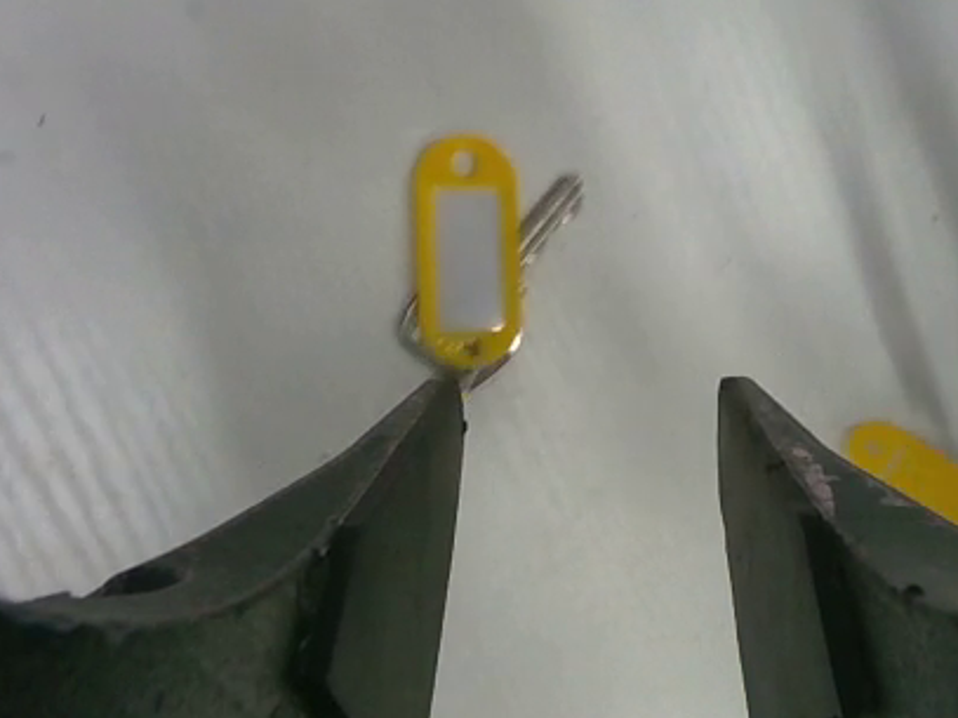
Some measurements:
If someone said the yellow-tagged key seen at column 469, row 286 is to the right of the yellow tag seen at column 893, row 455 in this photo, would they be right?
no
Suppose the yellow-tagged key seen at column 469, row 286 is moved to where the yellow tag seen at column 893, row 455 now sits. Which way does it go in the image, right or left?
right
